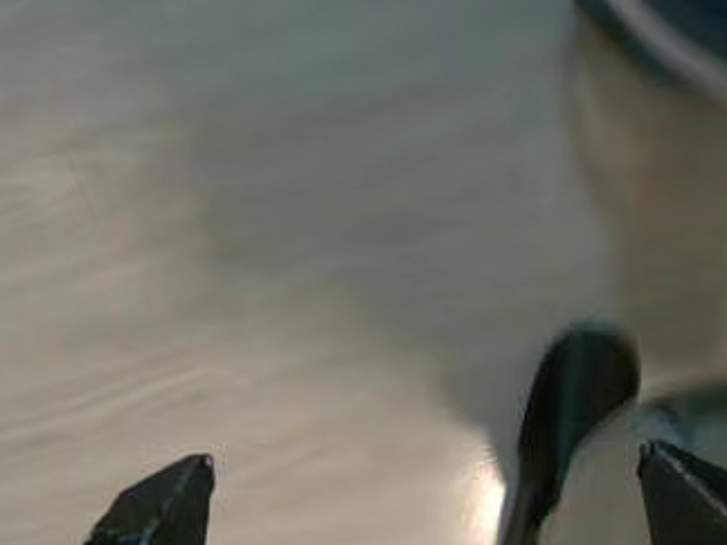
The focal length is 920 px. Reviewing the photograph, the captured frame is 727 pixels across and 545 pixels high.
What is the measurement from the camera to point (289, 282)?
58.7 cm

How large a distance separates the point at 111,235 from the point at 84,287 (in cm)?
3.9

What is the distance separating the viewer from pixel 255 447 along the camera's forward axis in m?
0.595

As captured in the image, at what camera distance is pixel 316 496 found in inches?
23.42

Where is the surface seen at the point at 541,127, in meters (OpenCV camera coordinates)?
(0.108, -0.088, 0.566)

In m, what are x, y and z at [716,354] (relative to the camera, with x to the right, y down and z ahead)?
(0.224, 0.052, 0.579)

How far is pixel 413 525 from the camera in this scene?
0.592 meters

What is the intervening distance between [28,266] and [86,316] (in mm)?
50

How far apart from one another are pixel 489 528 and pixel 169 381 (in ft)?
0.758

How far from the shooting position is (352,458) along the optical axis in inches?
23.33

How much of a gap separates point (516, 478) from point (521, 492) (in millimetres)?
11

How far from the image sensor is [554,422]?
1.848 ft

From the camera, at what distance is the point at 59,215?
23.33 inches

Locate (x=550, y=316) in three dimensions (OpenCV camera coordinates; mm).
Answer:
(118, 28, 581)

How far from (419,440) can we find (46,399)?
0.818 ft

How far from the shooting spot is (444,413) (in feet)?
1.930

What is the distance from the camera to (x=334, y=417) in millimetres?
592

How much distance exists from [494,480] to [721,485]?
50.7 centimetres
